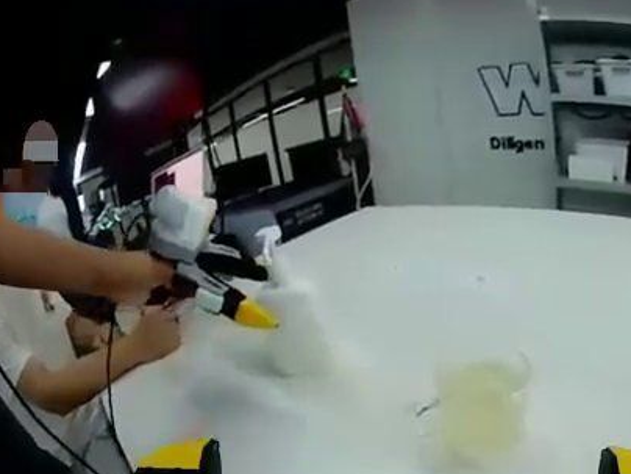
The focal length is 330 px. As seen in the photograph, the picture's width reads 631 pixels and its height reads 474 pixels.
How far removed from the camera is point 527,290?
0.468 m

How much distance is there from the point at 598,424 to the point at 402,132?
2920 millimetres

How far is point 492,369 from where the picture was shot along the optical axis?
23.6cm

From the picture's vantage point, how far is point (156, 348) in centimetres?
56.9

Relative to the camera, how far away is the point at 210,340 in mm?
591

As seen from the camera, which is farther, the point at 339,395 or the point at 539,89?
the point at 539,89

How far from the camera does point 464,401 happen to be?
8.30 inches

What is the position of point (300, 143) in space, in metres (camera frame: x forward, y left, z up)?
(4.081, 0.227, 1.180)

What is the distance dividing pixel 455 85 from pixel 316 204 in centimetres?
156.2

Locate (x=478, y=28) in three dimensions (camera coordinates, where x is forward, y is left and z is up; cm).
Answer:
(212.6, -117.3, 181.6)

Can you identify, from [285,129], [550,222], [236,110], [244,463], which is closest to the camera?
[244,463]

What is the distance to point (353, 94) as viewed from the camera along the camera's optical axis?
2953 mm

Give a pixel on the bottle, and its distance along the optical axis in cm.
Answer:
(292, 327), 39.6 cm

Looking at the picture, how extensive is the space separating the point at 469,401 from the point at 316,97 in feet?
12.948

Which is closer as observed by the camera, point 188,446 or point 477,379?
point 188,446

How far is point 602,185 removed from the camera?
58.93 inches

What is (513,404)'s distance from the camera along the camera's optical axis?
19.7cm

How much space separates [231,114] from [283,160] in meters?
1.219
